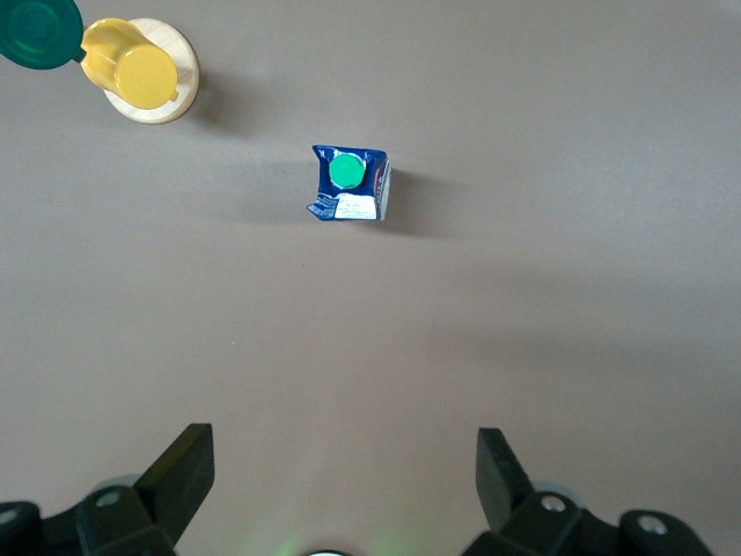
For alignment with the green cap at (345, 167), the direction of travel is left.
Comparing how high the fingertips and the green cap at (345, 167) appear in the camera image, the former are lower.
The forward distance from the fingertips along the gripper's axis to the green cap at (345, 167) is 26cm.
